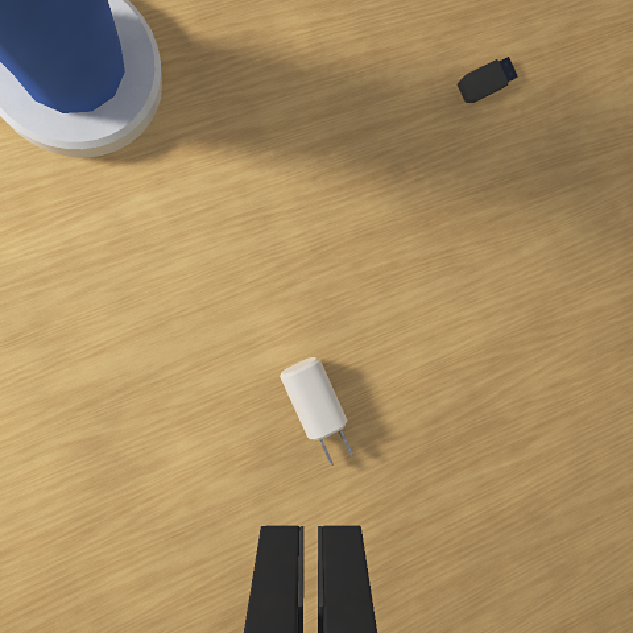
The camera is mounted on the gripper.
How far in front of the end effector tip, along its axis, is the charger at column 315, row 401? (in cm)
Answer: 18.6
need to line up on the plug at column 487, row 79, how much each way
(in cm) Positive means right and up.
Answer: +11.0, +6.3
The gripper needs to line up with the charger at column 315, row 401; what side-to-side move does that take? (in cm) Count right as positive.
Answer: +0.1
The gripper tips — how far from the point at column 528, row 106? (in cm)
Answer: 34.5
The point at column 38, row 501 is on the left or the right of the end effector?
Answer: left
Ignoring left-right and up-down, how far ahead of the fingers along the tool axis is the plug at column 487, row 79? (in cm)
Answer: 30.4
